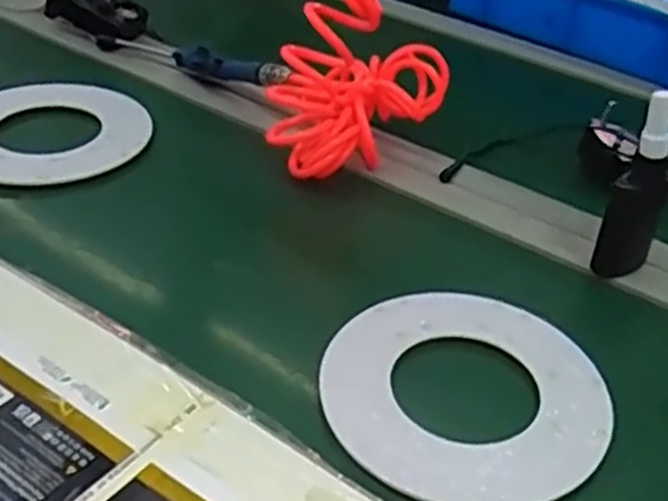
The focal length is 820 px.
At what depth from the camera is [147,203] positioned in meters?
0.759

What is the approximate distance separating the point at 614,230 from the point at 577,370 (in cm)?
14.4

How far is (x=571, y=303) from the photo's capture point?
0.697 m

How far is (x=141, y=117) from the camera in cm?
83.7

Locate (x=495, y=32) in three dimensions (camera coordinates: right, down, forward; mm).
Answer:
(224, -302, 1125)

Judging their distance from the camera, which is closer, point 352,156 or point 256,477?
point 256,477

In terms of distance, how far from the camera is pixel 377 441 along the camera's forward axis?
52.7cm

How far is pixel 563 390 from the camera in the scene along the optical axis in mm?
564

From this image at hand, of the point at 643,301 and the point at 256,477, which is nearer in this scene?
the point at 256,477

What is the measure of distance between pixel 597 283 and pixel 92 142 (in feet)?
1.604

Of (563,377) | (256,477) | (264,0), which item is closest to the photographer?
(256,477)

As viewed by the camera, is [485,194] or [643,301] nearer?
[643,301]

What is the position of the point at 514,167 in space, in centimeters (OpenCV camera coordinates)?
(19.5, -8.9, 87.8)

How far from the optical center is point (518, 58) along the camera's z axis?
1094 mm

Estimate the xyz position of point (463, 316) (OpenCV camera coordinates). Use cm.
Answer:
(9.8, 5.0, 61.6)

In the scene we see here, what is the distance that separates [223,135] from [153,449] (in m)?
0.350

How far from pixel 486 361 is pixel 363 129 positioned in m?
0.271

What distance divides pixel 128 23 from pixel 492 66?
0.482 meters

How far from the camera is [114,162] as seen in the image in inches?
30.32

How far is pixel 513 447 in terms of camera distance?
1.734 ft

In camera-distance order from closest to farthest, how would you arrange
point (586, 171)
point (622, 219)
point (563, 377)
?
point (563, 377) < point (622, 219) < point (586, 171)

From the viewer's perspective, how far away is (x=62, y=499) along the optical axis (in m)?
0.477

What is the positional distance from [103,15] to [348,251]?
1.435 ft
